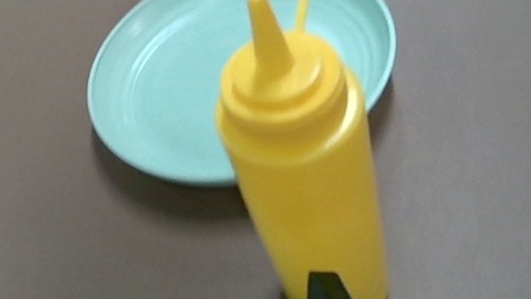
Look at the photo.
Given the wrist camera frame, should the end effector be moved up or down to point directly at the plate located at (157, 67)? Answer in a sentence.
To line up on the plate located at (157, 67), the camera view shows the gripper should go up.
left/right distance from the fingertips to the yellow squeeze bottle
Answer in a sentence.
The horizontal offset in the image from the tool tip to the yellow squeeze bottle is 4.2 centimetres right.
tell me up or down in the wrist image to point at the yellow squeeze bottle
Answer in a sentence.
Going by the hand-eye camera, the hand must shift toward the yellow squeeze bottle up.
